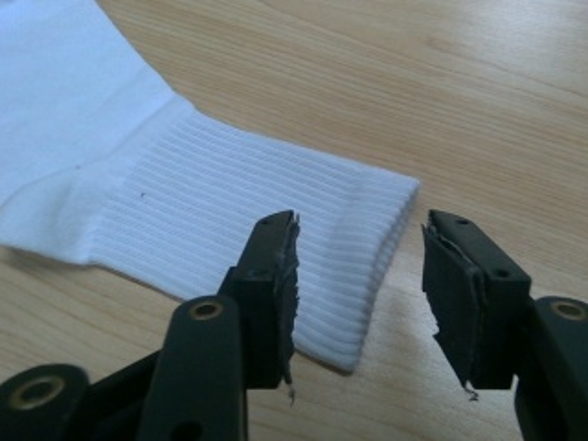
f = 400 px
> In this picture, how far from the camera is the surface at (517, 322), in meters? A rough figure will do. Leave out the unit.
0.07
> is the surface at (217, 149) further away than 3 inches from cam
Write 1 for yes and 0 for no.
1
